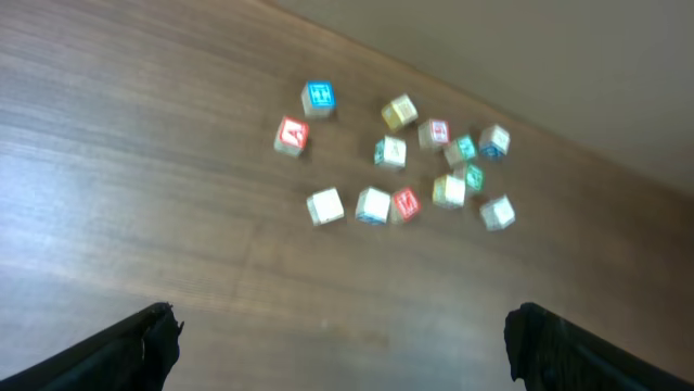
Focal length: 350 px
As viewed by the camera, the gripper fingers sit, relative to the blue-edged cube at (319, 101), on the right.
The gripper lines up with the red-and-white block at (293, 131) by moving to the left.
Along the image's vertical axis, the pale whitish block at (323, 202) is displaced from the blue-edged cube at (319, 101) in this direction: down.
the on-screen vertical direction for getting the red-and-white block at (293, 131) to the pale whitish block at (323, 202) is down
